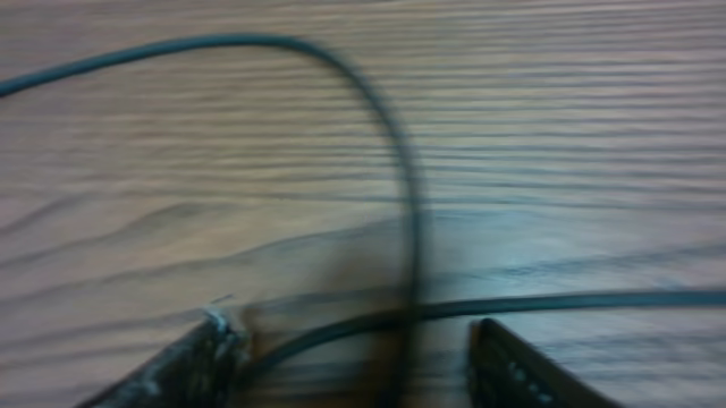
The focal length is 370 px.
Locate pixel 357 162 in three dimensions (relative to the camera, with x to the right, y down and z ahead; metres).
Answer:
(-0.001, -0.013, 0.119)

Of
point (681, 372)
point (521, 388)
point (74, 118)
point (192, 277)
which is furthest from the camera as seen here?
point (74, 118)

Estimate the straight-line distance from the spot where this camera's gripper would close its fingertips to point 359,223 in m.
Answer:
0.034

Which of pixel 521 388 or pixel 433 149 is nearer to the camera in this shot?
pixel 521 388

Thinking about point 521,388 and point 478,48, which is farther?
point 478,48

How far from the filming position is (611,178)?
0.107 meters

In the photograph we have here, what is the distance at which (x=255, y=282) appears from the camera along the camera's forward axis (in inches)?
4.40

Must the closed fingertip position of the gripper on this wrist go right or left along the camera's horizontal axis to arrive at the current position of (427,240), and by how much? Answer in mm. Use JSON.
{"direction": "right", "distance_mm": 20}

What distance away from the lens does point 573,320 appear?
3.84 inches

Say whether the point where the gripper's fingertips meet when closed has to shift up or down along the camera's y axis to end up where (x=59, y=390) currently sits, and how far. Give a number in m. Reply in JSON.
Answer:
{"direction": "down", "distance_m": 0.022}

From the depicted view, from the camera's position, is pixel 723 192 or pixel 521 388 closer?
pixel 521 388

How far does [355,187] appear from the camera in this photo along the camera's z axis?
117 millimetres

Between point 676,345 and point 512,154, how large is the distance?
2.54 inches

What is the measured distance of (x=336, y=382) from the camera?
101 millimetres

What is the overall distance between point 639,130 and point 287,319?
0.392ft

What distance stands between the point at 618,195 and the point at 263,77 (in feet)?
0.400

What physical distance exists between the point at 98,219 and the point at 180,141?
3.9cm

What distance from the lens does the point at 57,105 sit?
0.471 feet

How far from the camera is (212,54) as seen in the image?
5.53 inches

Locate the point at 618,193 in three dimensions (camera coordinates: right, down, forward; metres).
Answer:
(0.075, -0.003, 0.106)

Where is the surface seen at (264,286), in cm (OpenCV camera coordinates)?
(-2.9, 2.5, 11.1)

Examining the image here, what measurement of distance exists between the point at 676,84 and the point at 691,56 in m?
0.012

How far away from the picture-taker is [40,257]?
0.124m

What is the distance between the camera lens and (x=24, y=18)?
6.33 inches

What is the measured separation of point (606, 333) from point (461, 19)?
0.109 metres

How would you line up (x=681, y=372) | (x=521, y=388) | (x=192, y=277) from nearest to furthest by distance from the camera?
(x=521, y=388) < (x=681, y=372) < (x=192, y=277)

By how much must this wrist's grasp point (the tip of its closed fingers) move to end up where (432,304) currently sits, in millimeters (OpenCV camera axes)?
(21, -6, 9)
